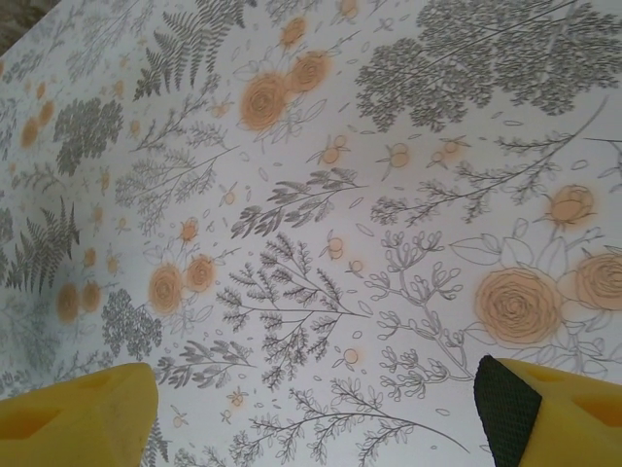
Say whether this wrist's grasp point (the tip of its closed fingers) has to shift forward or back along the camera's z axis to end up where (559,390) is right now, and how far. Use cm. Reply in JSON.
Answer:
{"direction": "back", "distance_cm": 2.2}

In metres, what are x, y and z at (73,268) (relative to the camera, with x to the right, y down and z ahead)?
(-0.249, 0.036, 0.389)

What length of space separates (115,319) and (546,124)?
0.365 m

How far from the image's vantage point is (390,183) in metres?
0.233

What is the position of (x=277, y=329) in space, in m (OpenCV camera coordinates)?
(-0.025, 0.066, 0.260)

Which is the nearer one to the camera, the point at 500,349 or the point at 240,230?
the point at 500,349

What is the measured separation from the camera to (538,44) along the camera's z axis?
0.660 feet

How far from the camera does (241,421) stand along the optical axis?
26.5 cm

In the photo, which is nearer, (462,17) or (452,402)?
(452,402)

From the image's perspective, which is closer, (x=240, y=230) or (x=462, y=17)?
(x=462, y=17)

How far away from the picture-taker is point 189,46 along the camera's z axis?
1.118 feet

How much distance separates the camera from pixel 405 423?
0.211 meters

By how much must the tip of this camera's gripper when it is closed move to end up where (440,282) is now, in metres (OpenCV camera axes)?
(0.070, -0.008, 0.118)

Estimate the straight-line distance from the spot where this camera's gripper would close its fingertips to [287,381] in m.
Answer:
0.171

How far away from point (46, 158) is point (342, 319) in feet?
1.369

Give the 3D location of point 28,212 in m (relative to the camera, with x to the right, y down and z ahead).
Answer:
(-0.341, -0.025, 0.449)

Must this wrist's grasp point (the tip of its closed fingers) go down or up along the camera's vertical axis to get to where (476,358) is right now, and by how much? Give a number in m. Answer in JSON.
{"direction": "down", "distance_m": 0.030}

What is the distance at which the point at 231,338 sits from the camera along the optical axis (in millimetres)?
278

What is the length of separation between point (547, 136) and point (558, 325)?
0.095m

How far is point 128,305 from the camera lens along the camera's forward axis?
1.113 ft

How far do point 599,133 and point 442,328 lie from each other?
0.408 feet

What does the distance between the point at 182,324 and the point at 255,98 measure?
0.616ft

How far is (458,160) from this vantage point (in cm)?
21.5

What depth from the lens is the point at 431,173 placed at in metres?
0.221

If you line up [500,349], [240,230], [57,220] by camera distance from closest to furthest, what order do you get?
[500,349]
[240,230]
[57,220]

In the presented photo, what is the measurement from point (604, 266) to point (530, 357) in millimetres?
55

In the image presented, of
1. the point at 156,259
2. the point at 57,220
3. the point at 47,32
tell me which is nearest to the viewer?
the point at 156,259
